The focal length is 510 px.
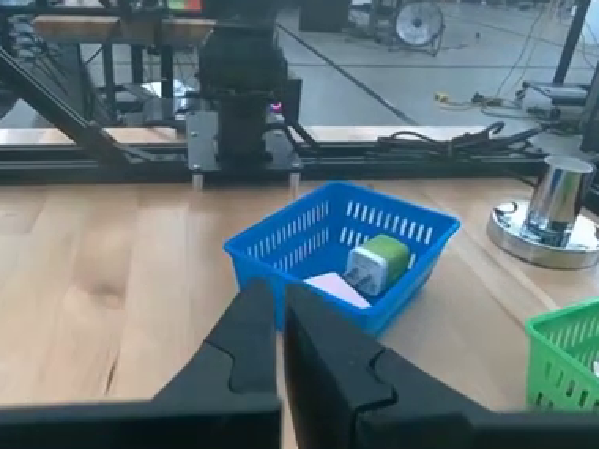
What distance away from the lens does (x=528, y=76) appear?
4.288 meters

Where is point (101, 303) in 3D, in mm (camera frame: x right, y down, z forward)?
(-146, 58, 364)

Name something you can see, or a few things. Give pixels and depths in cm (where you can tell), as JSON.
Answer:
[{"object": "green block", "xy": [380, 263], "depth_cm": 38.9}, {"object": "blue bin", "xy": [342, 252]}]

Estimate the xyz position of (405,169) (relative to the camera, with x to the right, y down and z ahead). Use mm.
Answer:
(123, -65, 615)

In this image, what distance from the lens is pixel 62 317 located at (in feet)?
1.138

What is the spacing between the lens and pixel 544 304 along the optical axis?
0.415 m

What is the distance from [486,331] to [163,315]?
23.2 cm

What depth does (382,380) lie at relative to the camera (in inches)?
2.62

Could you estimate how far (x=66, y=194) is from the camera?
51.3 cm

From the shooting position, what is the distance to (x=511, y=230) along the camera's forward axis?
483 millimetres

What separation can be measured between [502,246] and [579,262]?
0.062 metres

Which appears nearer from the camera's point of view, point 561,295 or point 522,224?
point 561,295

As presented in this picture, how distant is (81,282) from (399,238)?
0.257m

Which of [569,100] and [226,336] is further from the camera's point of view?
[569,100]

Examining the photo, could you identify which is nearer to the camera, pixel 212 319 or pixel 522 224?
pixel 212 319

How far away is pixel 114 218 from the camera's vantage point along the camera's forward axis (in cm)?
47.8

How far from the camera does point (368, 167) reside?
1.980 ft

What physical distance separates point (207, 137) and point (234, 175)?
0.198 feet
